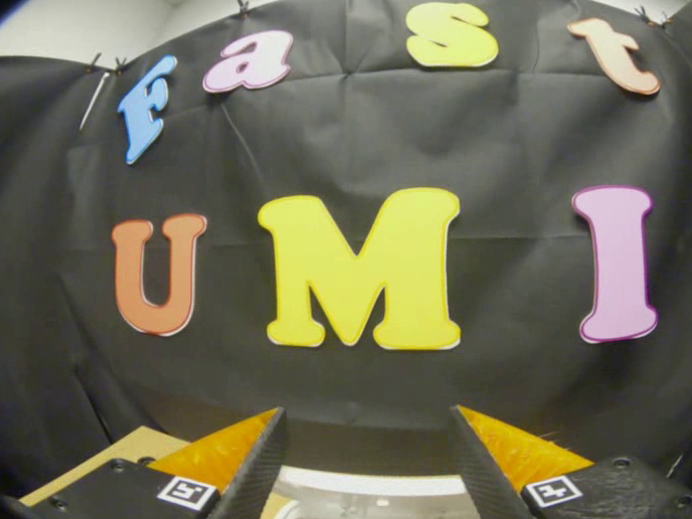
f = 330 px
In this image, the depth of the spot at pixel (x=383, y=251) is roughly 521 mm.
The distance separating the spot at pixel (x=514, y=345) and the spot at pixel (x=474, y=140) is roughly 403 mm.
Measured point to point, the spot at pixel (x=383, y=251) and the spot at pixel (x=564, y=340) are 356 mm apart.
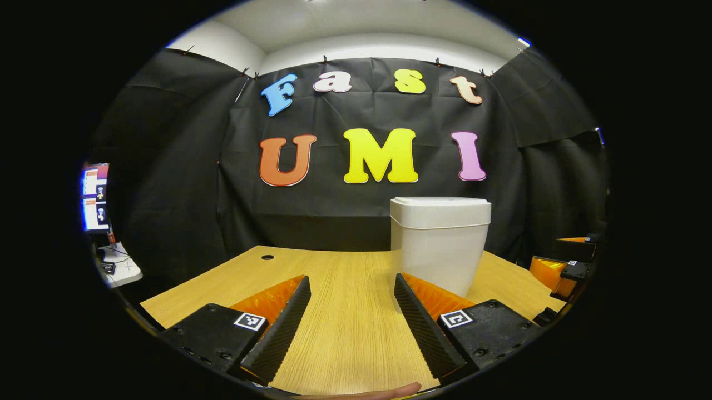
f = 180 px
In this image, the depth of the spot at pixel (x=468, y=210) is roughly 243 mm.
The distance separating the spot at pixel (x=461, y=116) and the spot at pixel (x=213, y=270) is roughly 1309 mm.
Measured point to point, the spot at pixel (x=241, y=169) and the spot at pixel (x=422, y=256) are 815 mm apart.
